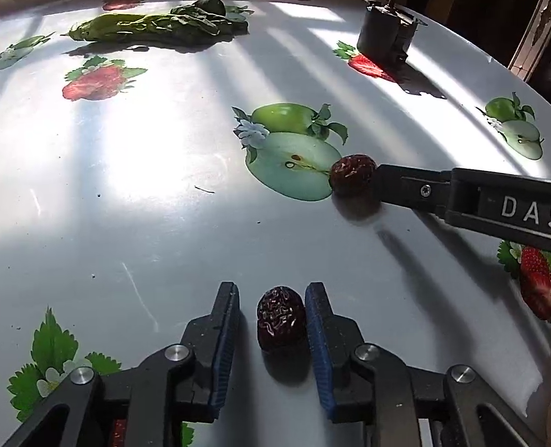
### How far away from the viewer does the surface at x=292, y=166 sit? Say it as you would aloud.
eighteen centimetres

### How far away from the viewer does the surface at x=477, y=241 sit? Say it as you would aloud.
seventeen centimetres

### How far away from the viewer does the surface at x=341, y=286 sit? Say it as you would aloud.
fourteen centimetres

